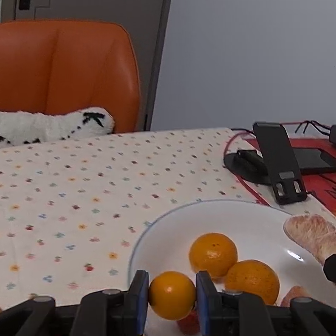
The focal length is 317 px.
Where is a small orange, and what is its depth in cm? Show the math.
Pixel: (171, 294)
Endpoints: (172, 271), (172, 320)
Size in pixels = 320 - 271 = 49 px
Actual size ≈ 2.3 cm
Depth = focal length · actual size / size in pixels = 317 · 2.3 / 49 = 14.9 cm
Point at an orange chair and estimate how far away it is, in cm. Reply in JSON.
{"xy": [46, 69], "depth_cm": 66.6}
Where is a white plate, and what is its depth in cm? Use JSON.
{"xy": [246, 219], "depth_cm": 29.8}
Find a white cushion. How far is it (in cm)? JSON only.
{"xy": [12, 130], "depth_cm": 59.4}
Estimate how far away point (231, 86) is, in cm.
123.2
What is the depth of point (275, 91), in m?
1.04
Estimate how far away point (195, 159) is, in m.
0.45
